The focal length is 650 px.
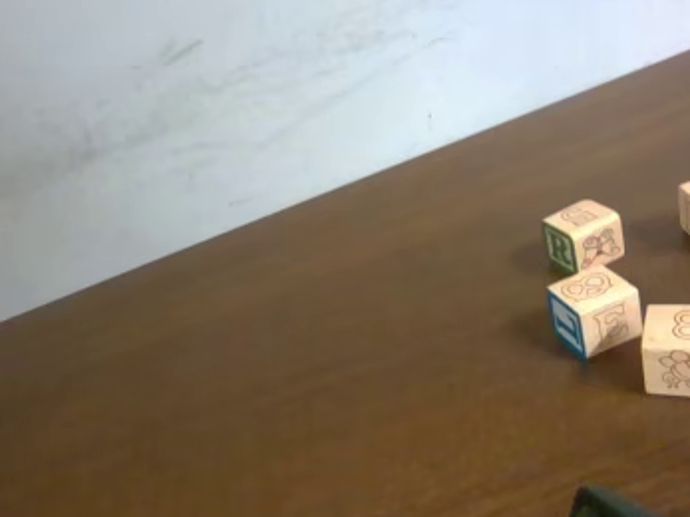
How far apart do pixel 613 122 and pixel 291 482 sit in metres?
0.399

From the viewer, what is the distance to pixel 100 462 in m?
0.386

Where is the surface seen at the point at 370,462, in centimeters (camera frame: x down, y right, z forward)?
(10.2, 1.2, 32.3)

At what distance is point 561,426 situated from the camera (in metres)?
0.309

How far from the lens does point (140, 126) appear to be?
0.565 m

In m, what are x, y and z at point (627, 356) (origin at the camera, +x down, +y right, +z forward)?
(0.049, 0.137, 0.335)

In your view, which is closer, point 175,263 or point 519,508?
point 519,508

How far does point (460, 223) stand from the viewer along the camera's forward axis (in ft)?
1.631

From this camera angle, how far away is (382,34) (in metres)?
0.569

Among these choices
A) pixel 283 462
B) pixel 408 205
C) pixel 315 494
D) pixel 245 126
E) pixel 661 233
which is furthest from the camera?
pixel 245 126

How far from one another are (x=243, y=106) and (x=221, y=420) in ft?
0.988

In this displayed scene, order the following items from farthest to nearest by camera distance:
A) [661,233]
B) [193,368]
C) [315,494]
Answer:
1. [193,368]
2. [661,233]
3. [315,494]

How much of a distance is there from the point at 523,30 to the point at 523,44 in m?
0.012

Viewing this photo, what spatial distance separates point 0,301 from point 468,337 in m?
0.480

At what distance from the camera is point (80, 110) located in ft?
1.799

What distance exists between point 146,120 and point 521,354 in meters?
0.381

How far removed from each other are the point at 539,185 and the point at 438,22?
17.4 centimetres

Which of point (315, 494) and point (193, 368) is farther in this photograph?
point (193, 368)

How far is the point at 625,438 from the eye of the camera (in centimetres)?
29.4

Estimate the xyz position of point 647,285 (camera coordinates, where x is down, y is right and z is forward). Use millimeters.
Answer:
(15, 163, 376)

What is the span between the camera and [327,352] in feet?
1.352

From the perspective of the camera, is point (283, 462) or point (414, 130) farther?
point (414, 130)

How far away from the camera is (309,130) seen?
23.47 inches
